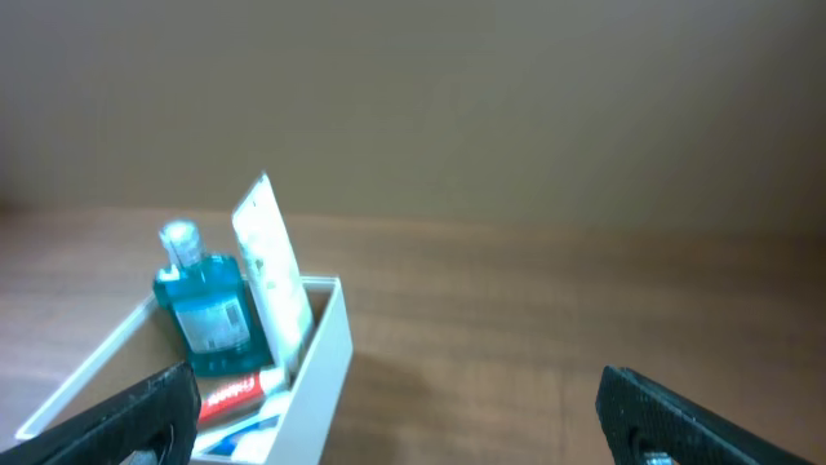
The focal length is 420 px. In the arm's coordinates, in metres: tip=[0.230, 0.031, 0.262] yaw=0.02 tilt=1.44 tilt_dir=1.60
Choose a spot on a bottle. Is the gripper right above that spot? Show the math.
Bottle: pixel (199, 288)
Going straight down, the gripper lands: below the picture
Error right in the picture ≈ -0.201 m
Error up in the picture ≈ 0.235 m
Picture right, in the arm's axes = (cos(yaw), sin(yaw)) = (cos(0.02), sin(0.02)) = (1.000, 0.020)
Picture up, in the arm's axes = (-sin(yaw), cos(yaw)) = (-0.020, 1.000)
Move = error right × picture right + error up × picture up = -0.201 × (1.000, 0.020) + 0.235 × (-0.020, 1.000) = (-0.206, 0.231) m
Goal = tip + move = (0.230, 0.031) + (-0.206, 0.231) = (0.024, 0.262) m
Distance to move = √((-0.206)² + 0.231²) = 0.310 m
Lined up (within 0.02 m)? 0.310 ≥ 0.02, so no
